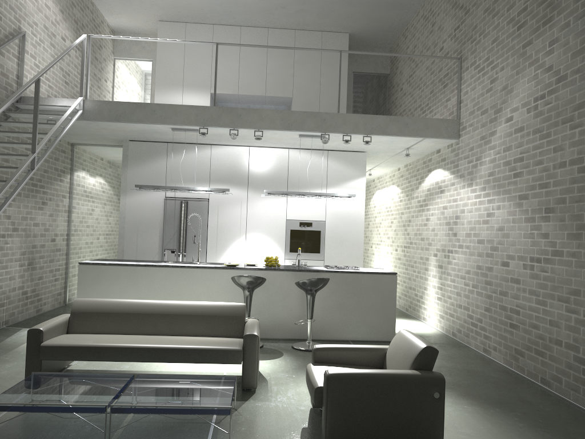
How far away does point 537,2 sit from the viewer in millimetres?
5597

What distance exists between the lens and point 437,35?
8832 mm

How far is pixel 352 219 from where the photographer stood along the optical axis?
9.05 m

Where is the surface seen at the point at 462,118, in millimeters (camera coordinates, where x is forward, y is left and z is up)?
(7597, -2549, 1521)

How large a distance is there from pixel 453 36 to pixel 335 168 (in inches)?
113

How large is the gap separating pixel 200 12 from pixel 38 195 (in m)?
5.11

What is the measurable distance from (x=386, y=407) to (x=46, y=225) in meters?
6.96

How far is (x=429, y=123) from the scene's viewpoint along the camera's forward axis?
25.1 ft

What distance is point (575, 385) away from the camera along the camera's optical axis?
4.68 m

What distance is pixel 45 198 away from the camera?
27.3 feet

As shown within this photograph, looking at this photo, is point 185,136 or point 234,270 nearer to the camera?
point 234,270

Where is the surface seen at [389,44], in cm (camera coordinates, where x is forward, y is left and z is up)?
(1189, -229, 411)

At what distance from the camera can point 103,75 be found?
1108 centimetres

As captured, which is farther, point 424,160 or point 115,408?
point 424,160

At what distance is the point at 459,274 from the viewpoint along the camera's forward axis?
7.49 m

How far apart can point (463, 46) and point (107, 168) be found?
6.50m

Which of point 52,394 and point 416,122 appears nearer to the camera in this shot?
point 52,394

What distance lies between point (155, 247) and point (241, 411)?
517 cm

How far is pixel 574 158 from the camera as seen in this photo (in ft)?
15.8

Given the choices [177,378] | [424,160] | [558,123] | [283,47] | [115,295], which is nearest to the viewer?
[177,378]

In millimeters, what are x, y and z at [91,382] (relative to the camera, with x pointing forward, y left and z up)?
(3945, 1568, -1266)

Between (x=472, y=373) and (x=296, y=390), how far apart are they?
2.15 meters

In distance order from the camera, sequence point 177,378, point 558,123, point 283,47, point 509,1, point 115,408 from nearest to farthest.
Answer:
1. point 115,408
2. point 177,378
3. point 558,123
4. point 509,1
5. point 283,47
